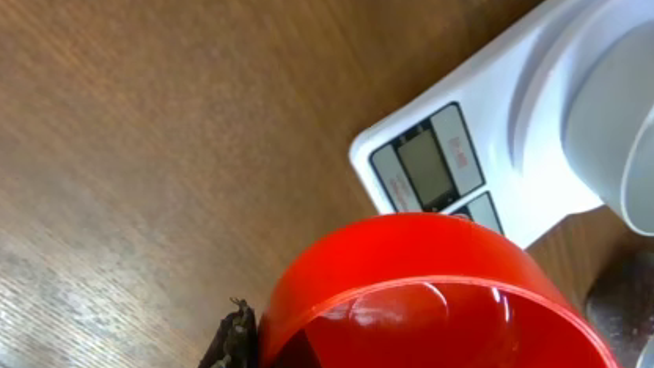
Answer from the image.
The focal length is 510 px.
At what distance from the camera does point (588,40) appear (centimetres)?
27.5 centimetres
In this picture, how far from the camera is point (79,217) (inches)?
8.9 inches
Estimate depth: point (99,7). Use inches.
7.5 inches
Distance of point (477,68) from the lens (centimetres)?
27.2 centimetres
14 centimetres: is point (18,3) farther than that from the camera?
yes
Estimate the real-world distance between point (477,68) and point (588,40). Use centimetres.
5.9 centimetres
